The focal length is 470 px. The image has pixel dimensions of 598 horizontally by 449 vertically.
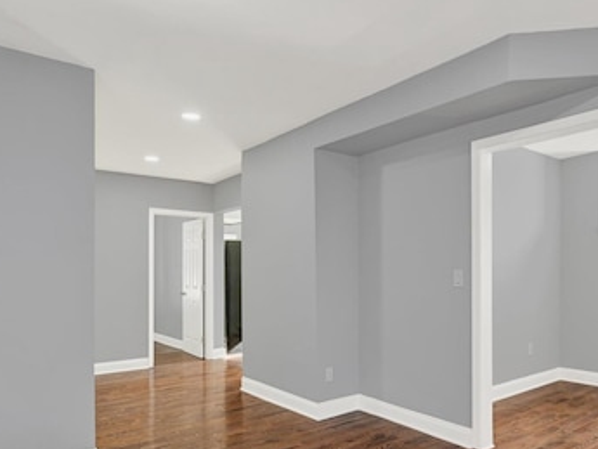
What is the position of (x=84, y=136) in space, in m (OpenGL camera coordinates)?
(-1.37, 0.55, -3.25)

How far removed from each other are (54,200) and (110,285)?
3.53 metres

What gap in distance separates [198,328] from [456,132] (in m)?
5.05

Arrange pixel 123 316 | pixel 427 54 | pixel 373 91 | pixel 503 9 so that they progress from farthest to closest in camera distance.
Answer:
pixel 123 316, pixel 373 91, pixel 427 54, pixel 503 9

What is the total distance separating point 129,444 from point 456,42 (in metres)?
3.55

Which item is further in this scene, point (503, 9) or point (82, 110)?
point (82, 110)

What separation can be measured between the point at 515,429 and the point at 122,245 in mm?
5237

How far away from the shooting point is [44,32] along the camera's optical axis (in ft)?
9.38

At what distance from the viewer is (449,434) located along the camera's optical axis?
3330mm

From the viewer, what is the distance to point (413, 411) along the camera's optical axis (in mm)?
3679

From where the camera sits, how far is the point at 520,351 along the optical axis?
15.5 ft

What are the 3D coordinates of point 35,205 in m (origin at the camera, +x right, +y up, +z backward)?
(-1.59, 0.09, -3.04)

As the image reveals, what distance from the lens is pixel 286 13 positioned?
2581 millimetres

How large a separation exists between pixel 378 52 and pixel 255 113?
1402 mm

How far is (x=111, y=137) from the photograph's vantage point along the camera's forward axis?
4.91 metres

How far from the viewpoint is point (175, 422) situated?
3983 mm

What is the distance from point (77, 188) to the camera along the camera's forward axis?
10.4 feet

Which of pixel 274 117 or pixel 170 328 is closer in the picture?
pixel 274 117

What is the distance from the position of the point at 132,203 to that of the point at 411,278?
4282mm

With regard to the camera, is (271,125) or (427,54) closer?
(427,54)

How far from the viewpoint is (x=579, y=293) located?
5106 mm

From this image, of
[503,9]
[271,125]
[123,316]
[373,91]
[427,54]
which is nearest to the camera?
[503,9]

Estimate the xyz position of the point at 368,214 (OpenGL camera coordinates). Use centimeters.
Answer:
(65, 8, -432)
